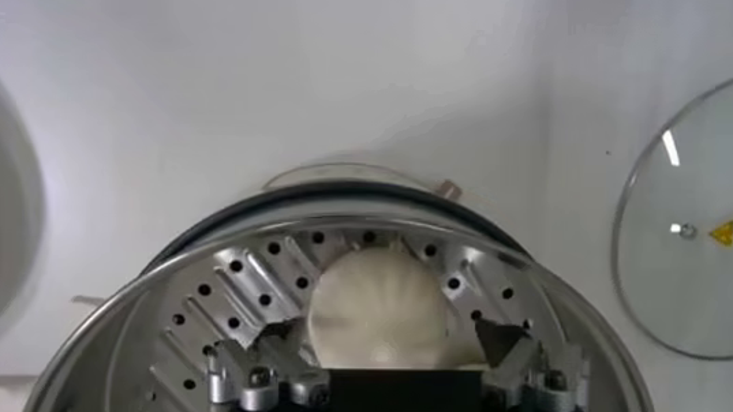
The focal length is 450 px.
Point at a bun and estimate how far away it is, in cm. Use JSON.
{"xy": [378, 310], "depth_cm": 21.9}
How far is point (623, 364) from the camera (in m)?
0.198
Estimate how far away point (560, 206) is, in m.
0.415
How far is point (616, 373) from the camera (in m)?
0.202
